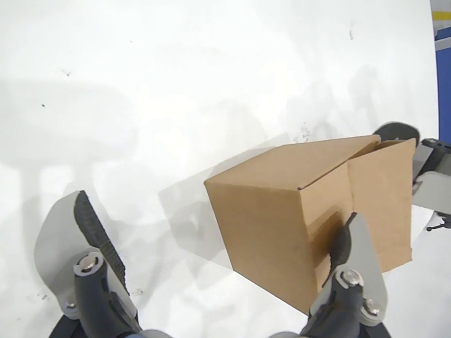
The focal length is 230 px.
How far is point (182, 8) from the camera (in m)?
0.139
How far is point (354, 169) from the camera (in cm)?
11.4
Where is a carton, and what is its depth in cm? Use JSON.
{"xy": [283, 230], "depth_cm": 11.6}
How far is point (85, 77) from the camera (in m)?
0.117
